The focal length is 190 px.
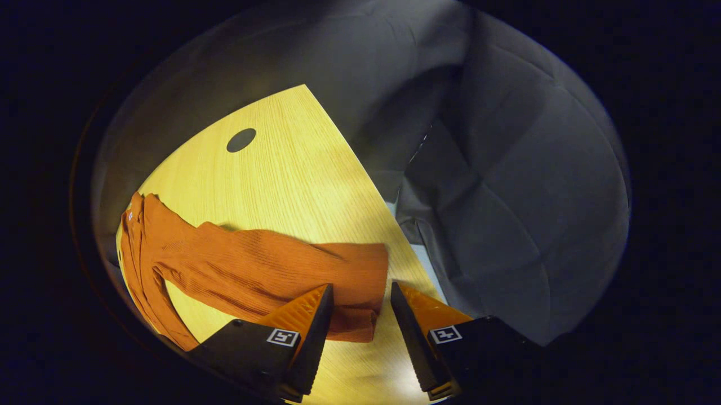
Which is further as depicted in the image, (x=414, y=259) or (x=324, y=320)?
(x=414, y=259)

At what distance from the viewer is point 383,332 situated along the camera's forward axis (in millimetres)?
122

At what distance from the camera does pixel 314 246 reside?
0.495 feet

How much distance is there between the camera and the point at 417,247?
2.647 feet

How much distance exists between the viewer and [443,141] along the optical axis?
45.1 centimetres

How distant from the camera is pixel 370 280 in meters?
0.137

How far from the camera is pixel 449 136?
41.6 cm

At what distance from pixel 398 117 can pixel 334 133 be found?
11.09 inches

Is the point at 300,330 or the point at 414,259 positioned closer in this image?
the point at 300,330

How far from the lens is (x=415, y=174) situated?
689mm

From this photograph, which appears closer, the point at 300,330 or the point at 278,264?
the point at 300,330

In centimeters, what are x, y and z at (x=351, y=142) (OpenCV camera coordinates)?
(-2.7, -20.6, 47.3)

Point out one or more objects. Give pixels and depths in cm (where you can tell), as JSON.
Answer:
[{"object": "sleeve", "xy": [167, 306]}, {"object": "table", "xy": [271, 179], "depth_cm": 19.0}]

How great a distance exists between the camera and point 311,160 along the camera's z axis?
0.199 meters

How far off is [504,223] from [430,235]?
41.3cm

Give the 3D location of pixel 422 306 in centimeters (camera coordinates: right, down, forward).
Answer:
(4.0, 7.5, 9.7)

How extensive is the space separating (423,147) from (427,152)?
25 millimetres

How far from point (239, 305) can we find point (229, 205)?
0.432 ft
